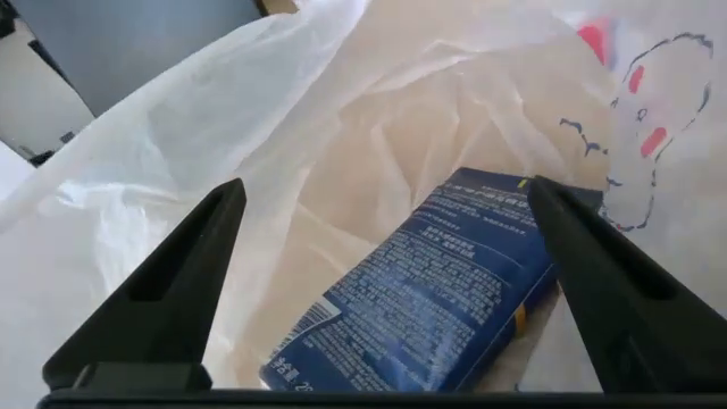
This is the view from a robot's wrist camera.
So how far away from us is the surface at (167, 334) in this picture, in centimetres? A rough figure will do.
7
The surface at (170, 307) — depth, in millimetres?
73
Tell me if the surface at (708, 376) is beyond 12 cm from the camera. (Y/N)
N.
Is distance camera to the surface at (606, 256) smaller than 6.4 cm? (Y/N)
N.
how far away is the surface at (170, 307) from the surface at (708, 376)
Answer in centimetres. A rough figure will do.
10
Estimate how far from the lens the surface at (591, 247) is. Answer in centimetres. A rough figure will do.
9
